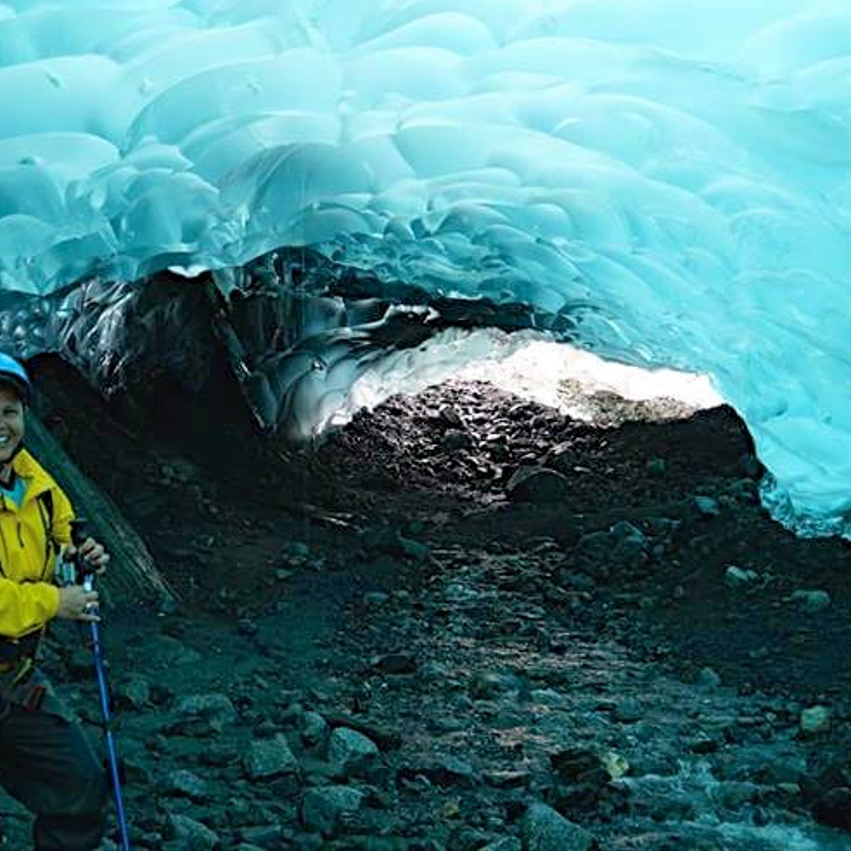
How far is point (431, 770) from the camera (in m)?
7.523
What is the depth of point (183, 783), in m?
7.109
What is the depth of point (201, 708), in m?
8.273
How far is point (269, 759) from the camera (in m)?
7.426
